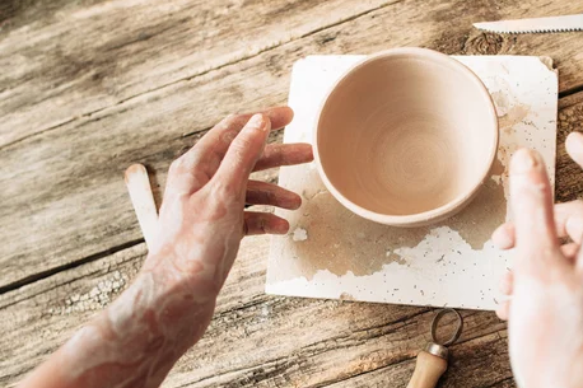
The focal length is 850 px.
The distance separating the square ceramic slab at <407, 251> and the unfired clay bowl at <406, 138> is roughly 88 mm.
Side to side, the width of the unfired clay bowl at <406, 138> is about 134 mm.
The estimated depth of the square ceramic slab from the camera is 656 mm.
